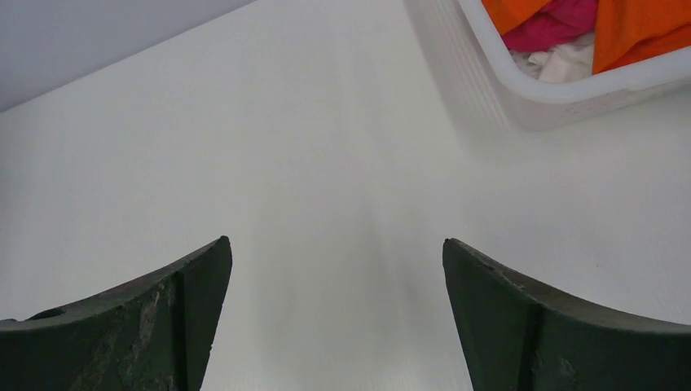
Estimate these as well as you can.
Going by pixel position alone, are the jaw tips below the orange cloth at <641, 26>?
Yes.
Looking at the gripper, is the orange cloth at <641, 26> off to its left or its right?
Right.
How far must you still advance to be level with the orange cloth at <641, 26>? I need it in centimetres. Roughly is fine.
18cm.
